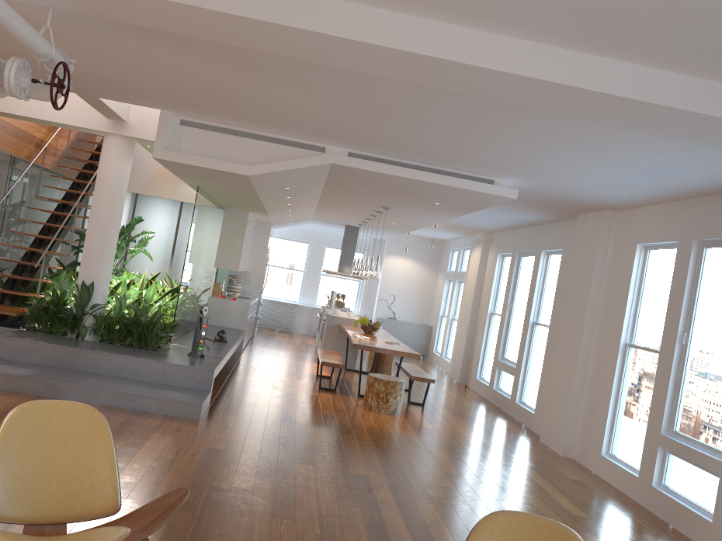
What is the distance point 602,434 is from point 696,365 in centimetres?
154

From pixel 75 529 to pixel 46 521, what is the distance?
727 mm

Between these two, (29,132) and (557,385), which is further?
(29,132)

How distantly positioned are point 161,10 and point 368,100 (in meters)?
1.66

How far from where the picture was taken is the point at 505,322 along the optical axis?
10.6 metres

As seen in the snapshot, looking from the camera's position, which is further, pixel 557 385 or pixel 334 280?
pixel 334 280

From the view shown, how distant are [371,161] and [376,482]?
2.89m

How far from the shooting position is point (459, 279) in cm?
1387

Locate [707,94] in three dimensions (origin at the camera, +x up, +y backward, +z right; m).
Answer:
(0.89, -3.45, 1.74)

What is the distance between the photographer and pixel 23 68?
12.1ft

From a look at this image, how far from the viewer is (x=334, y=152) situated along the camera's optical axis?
6.55 meters

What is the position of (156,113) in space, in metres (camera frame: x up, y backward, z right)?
(1.67, -7.35, -2.18)

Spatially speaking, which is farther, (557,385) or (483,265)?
(483,265)

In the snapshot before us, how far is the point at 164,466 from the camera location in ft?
15.6

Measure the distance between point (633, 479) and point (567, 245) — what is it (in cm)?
329

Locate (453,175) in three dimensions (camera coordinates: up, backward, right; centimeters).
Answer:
(93, -670, 90)

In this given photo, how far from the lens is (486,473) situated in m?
6.13

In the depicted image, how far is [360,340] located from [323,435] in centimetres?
278

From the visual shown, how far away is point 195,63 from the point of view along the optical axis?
4.49 m

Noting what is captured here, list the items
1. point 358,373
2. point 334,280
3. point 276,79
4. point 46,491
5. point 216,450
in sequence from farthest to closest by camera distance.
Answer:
point 334,280
point 358,373
point 216,450
point 276,79
point 46,491

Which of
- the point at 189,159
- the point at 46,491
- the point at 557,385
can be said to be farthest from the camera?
the point at 557,385

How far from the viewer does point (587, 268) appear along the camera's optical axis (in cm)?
761

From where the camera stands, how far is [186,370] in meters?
6.79
